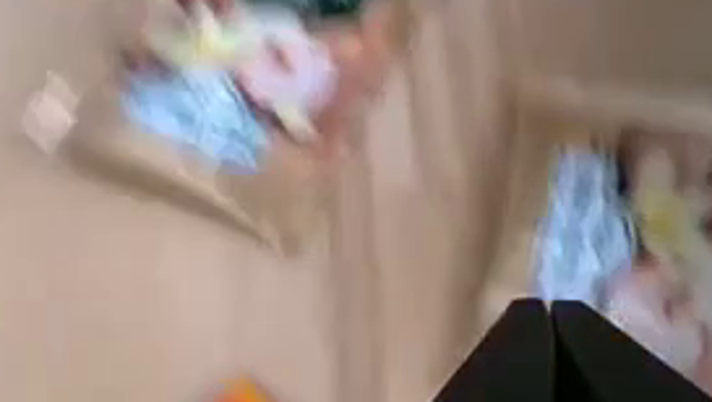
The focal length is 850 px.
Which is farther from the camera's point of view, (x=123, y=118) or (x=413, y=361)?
(x=123, y=118)

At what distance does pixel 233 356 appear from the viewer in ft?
0.566

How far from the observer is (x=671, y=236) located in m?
0.156

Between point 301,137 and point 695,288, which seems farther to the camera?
point 301,137

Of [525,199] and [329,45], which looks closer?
[525,199]

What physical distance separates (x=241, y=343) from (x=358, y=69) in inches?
2.53

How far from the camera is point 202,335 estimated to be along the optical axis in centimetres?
17.6

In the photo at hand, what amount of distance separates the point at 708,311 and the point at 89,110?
0.454 feet

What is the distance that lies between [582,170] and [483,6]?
0.048 meters

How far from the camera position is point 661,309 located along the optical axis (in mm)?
153

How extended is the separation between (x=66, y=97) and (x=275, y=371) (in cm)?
8.7

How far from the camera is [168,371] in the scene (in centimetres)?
17.5

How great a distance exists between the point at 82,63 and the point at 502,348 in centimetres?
15.5

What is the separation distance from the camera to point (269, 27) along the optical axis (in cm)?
19.4

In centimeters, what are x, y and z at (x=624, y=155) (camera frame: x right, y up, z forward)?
(5.4, 0.9, 16.4)

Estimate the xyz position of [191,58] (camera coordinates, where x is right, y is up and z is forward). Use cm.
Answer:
(-3.5, 3.1, 19.3)

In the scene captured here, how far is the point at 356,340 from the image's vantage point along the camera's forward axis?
6.57 inches

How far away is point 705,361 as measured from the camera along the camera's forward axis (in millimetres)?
147

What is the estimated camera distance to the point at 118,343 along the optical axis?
0.591 ft

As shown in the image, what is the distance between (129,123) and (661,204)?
0.113 meters

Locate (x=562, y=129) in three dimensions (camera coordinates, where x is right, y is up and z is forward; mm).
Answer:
(43, 15, 171)
